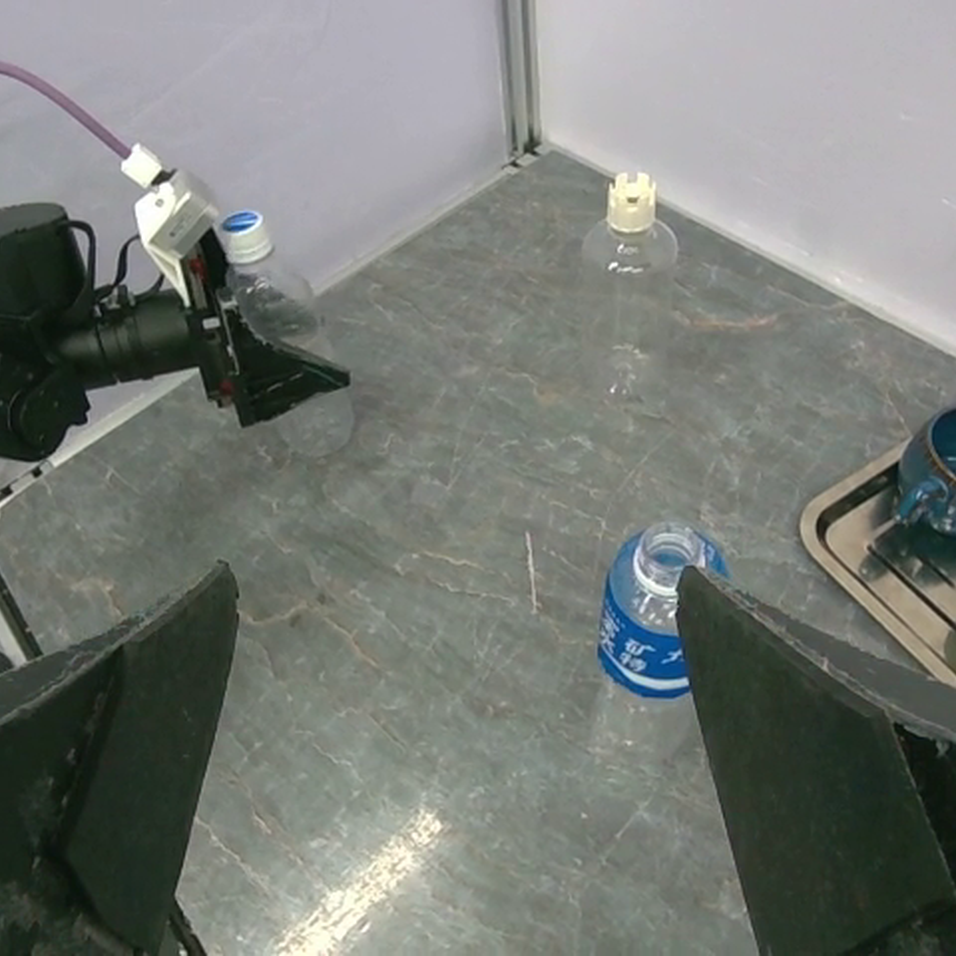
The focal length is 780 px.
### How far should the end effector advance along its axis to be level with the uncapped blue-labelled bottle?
99 mm.

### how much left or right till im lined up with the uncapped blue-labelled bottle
About 86 mm right, I think.

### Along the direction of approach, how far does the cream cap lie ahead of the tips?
404 mm forward.

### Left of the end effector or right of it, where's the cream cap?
Easy: right.

